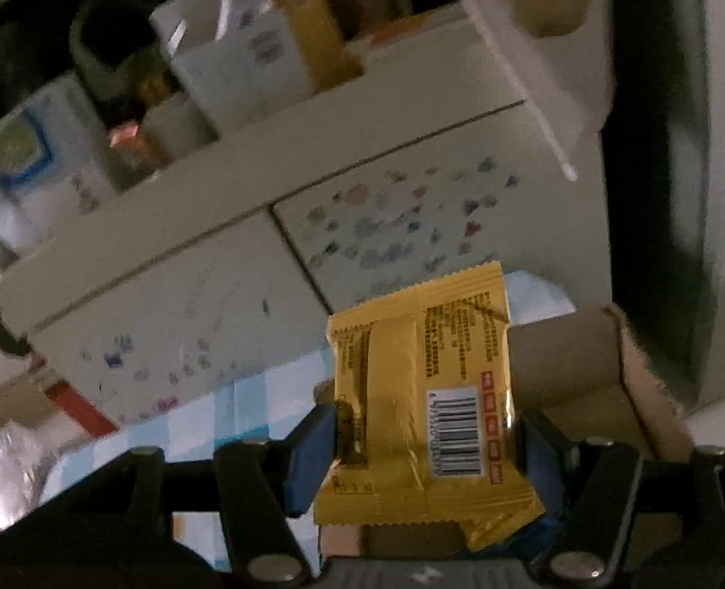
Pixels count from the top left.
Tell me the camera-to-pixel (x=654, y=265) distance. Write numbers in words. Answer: fifty-two centimetres
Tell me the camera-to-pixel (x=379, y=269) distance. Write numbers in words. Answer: forty-two centimetres
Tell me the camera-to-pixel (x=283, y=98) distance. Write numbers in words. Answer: thirty-three centimetres
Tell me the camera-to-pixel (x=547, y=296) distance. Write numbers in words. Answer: forty centimetres
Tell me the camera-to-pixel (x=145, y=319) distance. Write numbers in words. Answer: forty-one centimetres
